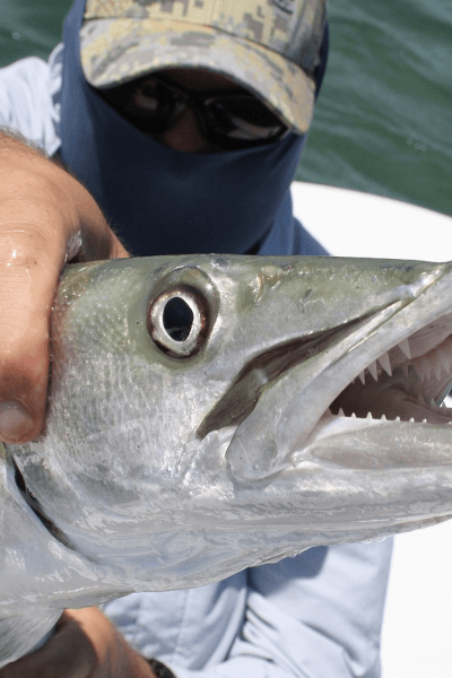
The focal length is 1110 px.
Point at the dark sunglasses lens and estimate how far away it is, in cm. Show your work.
Position in the image: (243, 120)
Endpoints: (208, 111), (285, 129)
Apparent size = √((285 - 208)² + (129 - 111)²) = 79 px
Real size ≈ 5.8 cm
Depth = focal length × real size / apparent size = 1110 × 5.8 / 79 = 81.5 cm
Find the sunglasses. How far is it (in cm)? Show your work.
Position in the image: (208, 110)
Endpoints: (102, 94), (287, 130)
Apparent size = √((287 - 102)² + (130 - 94)²) = 188 px
Real size ≈ 13.7 cm
Depth = focal length × real size / apparent size = 1110 × 13.7 / 188 = 80.9 cm
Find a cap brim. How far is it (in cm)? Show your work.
Position in the image: (196, 50)
Endpoints: (80, 34), (313, 88)
Apparent size = √((313 - 80)² + (88 - 34)²) = 239 px
Real size ≈ 16.8 cm
Depth = focal length × real size / apparent size = 1110 × 16.8 / 239 = 78.0 cm
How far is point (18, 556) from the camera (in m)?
0.522
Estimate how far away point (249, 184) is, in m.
0.837
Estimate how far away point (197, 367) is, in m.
0.470
